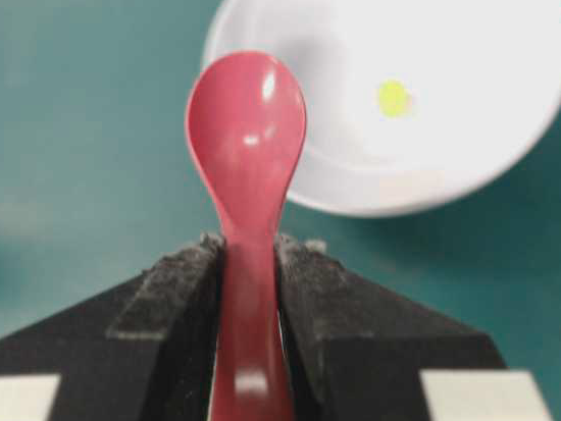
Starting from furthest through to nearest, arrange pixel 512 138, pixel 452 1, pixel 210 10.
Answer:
pixel 210 10 → pixel 452 1 → pixel 512 138

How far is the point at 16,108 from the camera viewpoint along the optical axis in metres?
0.402

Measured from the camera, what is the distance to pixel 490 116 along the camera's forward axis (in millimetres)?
303

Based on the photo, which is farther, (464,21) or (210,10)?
(210,10)

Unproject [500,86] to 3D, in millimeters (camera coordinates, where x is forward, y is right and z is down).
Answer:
(305, 100, -56)

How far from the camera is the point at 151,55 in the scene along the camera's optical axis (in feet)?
1.302

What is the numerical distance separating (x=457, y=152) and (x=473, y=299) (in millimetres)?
69

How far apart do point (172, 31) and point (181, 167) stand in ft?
0.302

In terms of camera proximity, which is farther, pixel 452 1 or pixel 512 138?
pixel 452 1

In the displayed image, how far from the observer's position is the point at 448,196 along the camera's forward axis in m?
0.265

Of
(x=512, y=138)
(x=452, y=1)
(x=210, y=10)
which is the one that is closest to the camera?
(x=512, y=138)

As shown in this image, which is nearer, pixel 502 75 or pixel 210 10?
pixel 502 75

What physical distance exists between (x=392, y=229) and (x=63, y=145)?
196 mm

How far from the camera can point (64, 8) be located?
424mm

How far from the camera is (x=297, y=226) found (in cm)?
34.0

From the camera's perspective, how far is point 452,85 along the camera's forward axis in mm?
333

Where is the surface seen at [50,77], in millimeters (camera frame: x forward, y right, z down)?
(405, -141, -81)

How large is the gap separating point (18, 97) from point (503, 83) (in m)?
0.280

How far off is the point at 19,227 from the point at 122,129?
0.264 ft

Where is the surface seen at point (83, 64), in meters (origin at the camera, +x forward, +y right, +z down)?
(0.404, -0.121, -0.089)

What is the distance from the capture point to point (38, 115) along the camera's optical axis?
39.7cm

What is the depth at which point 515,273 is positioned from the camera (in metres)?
0.311

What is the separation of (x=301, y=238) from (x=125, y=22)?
0.183 m
